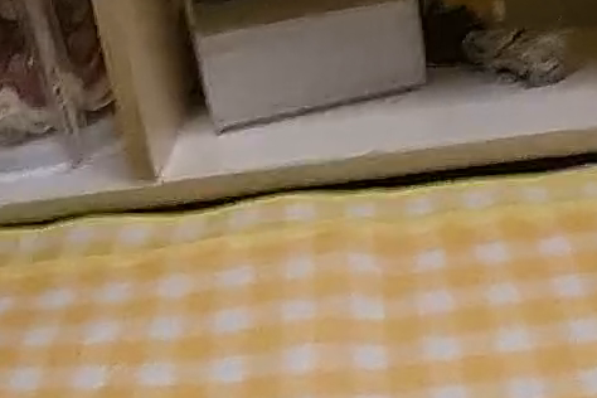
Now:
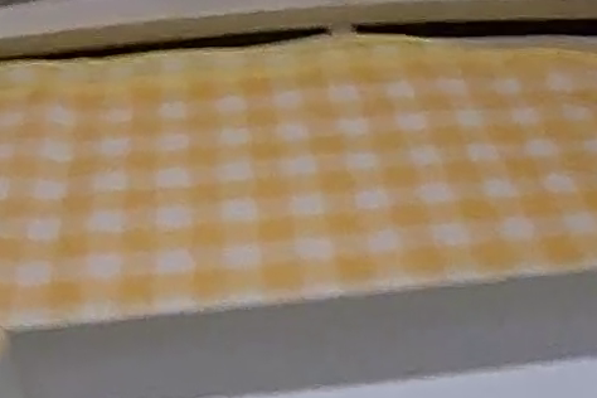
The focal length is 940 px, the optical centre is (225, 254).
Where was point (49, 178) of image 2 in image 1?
[366, 342]
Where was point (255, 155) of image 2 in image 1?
out of view
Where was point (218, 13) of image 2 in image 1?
[515, 133]
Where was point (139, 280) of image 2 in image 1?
out of view
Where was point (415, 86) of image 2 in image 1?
out of view
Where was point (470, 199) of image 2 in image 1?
out of view
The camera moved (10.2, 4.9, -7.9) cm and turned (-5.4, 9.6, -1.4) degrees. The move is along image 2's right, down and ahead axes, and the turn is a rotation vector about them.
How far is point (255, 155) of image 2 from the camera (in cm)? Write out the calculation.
Match in image 1: out of view, so can't triangulate
Depth ~ 58.7 cm
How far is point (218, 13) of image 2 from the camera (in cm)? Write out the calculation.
Match in image 1: (515, 133)
Lens distortion: too large to triangulate
Depth ~ 71.7 cm
